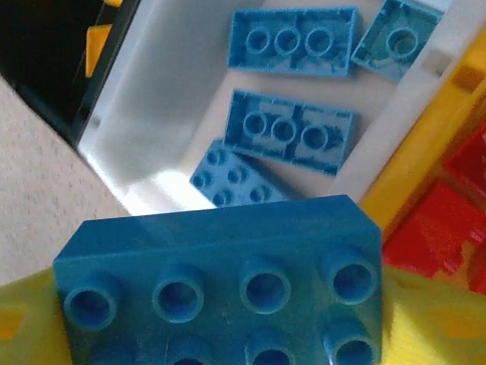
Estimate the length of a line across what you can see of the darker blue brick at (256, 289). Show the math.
Actual span ≈ 6.1 cm
Edges: (59, 297), (380, 284)
Span in pixels = √((380 − 59)² + (297 − 284)²) = 321 px
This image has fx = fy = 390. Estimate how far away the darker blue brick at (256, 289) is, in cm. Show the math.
Distance = focal length × actual span ÷ span in pixels = 390 × 6.1 ÷ 321 = 7.4 cm
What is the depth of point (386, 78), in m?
0.186
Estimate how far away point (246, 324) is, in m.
0.077
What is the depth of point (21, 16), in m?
0.250
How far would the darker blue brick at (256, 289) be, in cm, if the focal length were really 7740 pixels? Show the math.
Distance = focal length × actual span ÷ span in pixels = 7740 × 6.1 ÷ 321 = 147.1 cm
